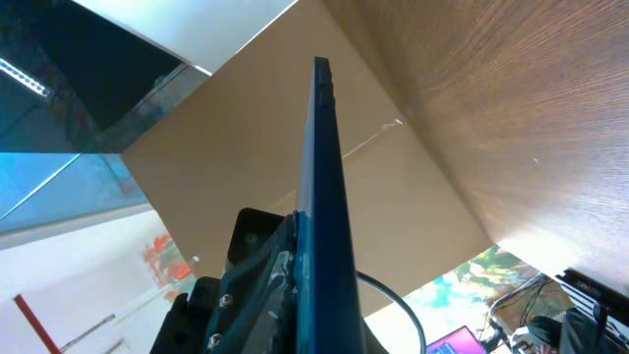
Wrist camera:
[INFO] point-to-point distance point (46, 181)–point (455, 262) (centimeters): 123.9
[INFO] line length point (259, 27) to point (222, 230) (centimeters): 57.2
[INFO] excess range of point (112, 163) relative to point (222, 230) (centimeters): 22.8
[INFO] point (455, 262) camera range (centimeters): 81.5
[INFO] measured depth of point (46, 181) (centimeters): 100.0
